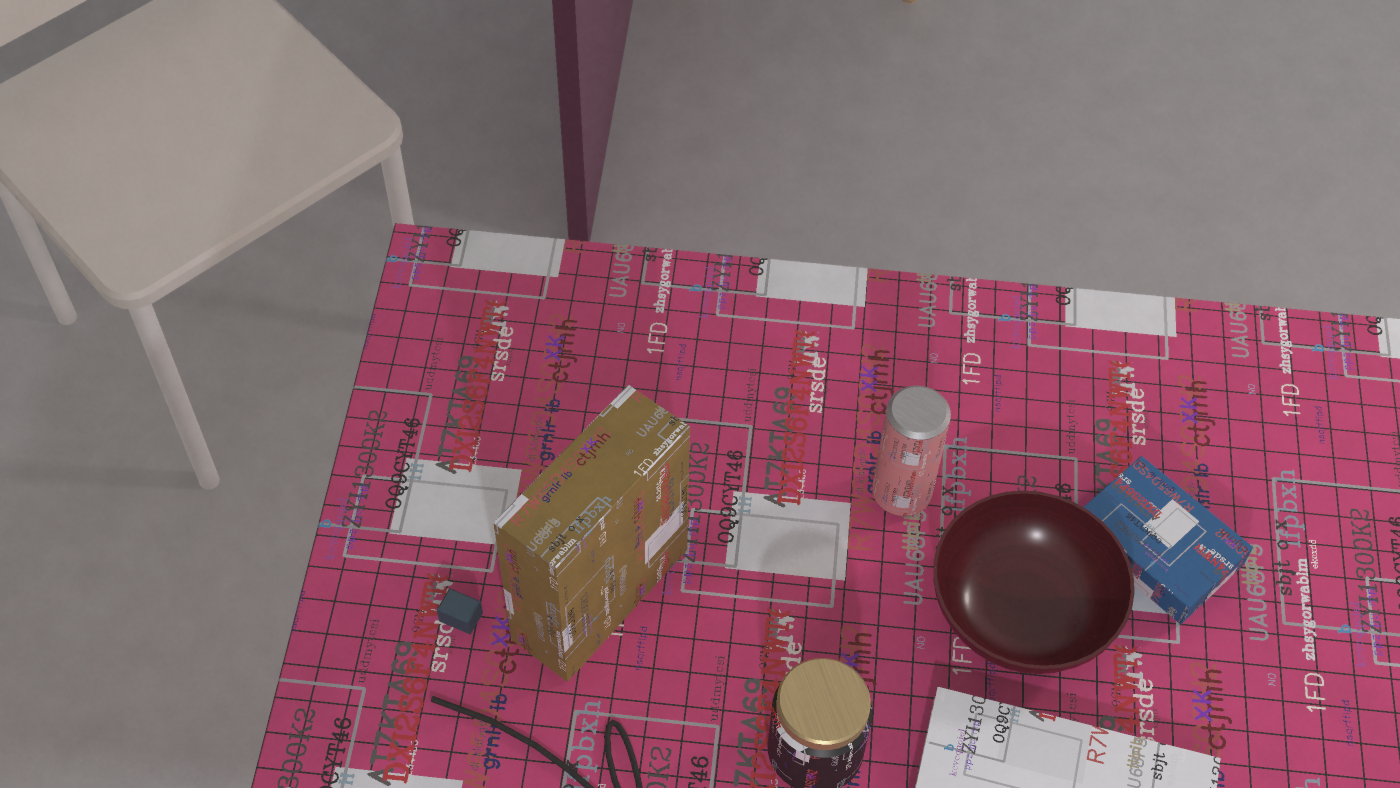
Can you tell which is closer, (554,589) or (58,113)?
(554,589)

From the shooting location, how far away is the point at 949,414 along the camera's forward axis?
59.83 inches

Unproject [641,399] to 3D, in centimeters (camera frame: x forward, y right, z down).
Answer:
(144.0, -4.6, 0.4)

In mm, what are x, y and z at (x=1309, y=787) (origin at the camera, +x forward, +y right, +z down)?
(1484, 490, 316)

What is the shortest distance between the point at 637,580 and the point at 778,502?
0.164 meters

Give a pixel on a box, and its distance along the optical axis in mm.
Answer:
(595, 531), 1384 mm

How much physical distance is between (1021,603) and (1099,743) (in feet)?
0.469

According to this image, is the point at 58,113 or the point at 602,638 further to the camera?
the point at 58,113

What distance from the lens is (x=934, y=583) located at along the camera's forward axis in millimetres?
1520

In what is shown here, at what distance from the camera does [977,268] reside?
285.0 cm

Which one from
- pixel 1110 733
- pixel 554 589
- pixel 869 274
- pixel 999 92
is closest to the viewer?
pixel 554 589

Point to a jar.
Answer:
(819, 724)

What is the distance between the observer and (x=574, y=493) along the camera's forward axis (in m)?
1.392

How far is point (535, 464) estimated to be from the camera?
5.381 ft

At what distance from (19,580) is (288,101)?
2.488ft

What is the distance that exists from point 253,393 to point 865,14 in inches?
48.06

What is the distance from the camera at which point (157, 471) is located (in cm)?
262.5

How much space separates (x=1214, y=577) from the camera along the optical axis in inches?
61.11

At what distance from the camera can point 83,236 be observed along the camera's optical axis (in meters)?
2.275
